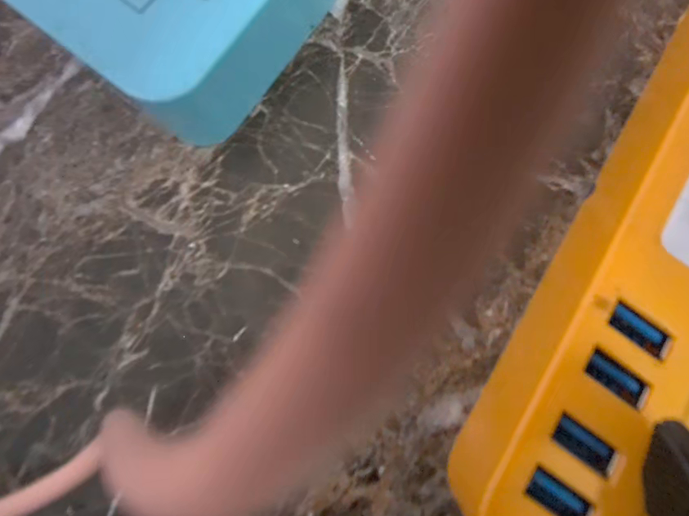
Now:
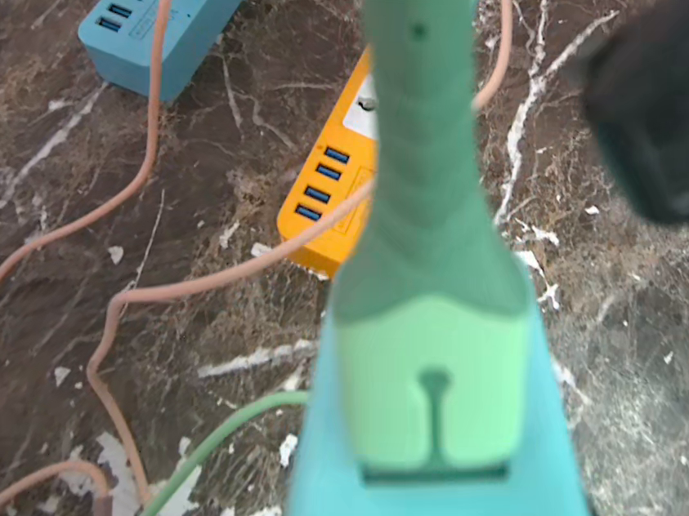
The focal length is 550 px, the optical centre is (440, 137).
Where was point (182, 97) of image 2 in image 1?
[235, 143]
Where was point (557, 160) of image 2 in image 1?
out of view
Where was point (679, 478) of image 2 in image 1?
out of view
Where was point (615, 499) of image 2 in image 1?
out of view
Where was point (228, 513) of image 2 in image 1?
out of view
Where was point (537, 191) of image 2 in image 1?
out of view
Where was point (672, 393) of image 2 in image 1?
out of view
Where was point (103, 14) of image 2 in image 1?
out of view
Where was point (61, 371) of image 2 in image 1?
out of view
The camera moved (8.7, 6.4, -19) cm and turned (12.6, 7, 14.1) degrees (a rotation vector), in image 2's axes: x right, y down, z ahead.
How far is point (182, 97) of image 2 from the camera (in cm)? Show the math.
Same point in image 1: (235, 143)
Lens distortion: small
Without the rotation = (235, 143) rotated by (-12.6, -7, -14.1) degrees = (169, 333)
Parallax in y = 333 - 97 = 236 px
Pixels from centre = 333 - 137 = 196 px
Depth = (focal length * move down - pixels from centre * move ahead) / parallax = (550 * 6.4 - 196 * (-19)) / 236 = (3520 - (-3724)) / 236 = 7244 / 236 = 30.7 cm
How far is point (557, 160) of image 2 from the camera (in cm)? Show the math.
Same point in image 1: out of view, so can't triangulate
Depth ~ 32.9 cm
